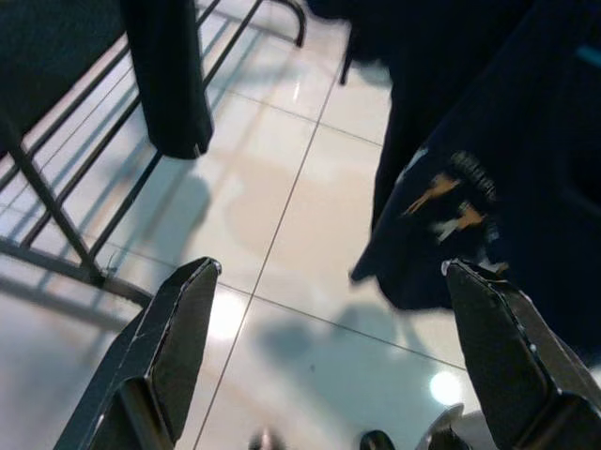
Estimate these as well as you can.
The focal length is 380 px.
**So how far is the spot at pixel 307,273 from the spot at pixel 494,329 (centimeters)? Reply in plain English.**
distance from the spot at pixel 307,273 to the spot at pixel 494,329 is roughly 76.3 centimeters

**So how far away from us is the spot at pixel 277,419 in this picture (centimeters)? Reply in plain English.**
From the viewpoint of this photo, the spot at pixel 277,419 is 69.0 centimeters away.

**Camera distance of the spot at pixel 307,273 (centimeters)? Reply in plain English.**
The distance from the camera to the spot at pixel 307,273 is 83.9 centimeters.

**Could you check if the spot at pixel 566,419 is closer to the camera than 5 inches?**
yes

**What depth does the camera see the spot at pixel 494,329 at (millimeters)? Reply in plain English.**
Relative to the camera, the spot at pixel 494,329 sits at a depth of 82 millimeters.

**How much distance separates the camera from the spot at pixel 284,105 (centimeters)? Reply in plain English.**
In camera coordinates, the spot at pixel 284,105 has a depth of 105.7 centimeters.

